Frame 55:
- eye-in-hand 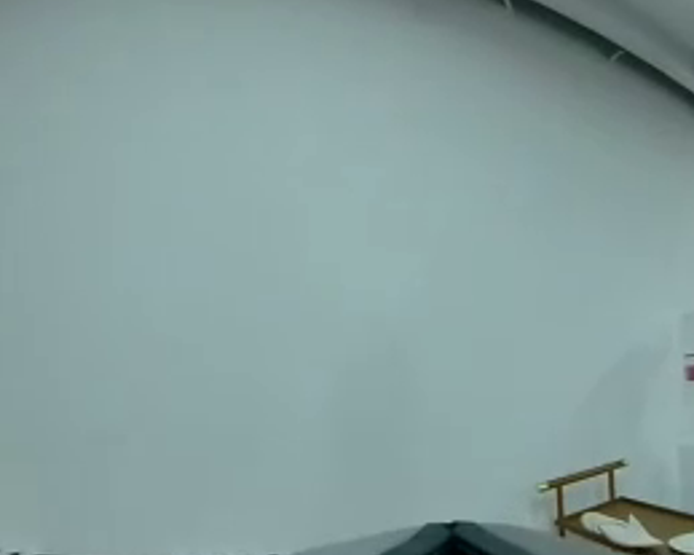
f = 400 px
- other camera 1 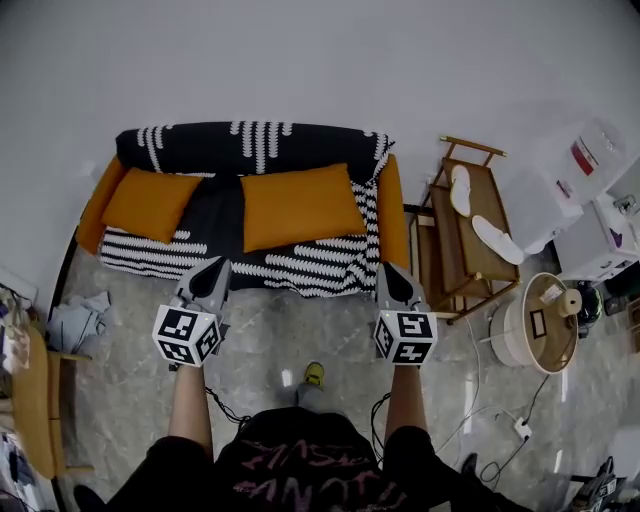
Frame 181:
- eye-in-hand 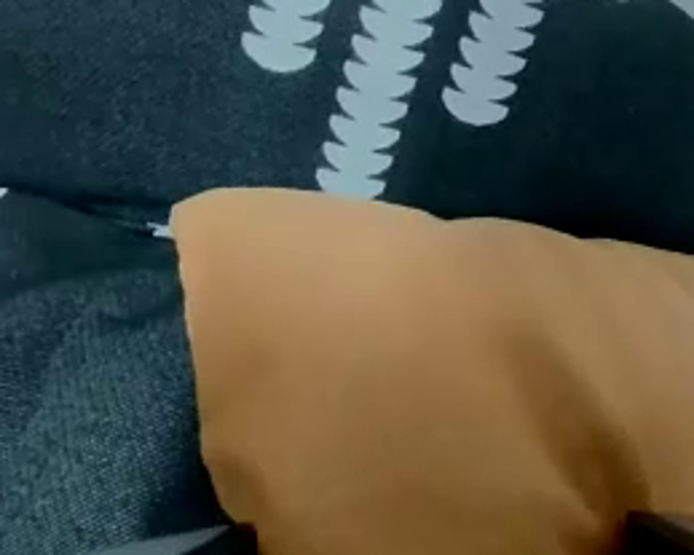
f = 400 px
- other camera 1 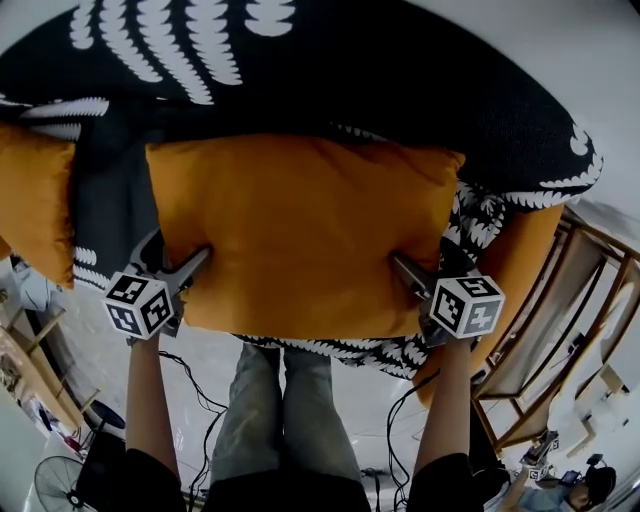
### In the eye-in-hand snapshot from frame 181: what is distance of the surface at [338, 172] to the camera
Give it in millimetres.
~278 millimetres.

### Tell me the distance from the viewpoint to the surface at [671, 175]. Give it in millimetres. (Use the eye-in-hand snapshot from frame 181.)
~270 millimetres.

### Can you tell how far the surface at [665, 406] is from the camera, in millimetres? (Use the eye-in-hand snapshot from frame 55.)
~1282 millimetres.

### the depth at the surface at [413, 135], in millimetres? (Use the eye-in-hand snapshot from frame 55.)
~1281 millimetres.

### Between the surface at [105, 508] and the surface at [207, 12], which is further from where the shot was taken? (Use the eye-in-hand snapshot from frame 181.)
The surface at [207, 12].

